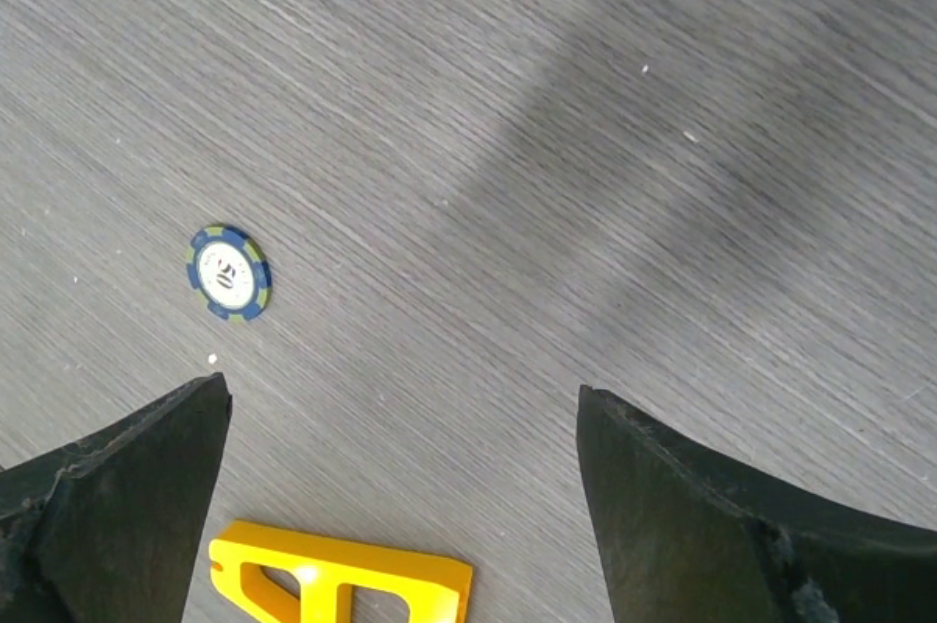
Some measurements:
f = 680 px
if the hand moves 6 in straight ahead, does it still fall short of the blue-rimmed chip near (226,263)
Write 1 for yes and 0 for no.
=> 0
What is the lateral distance, with direction, from the gripper tips to the blue-rimmed chip near (226,263) (inches)?
=> Left by 2.8 in
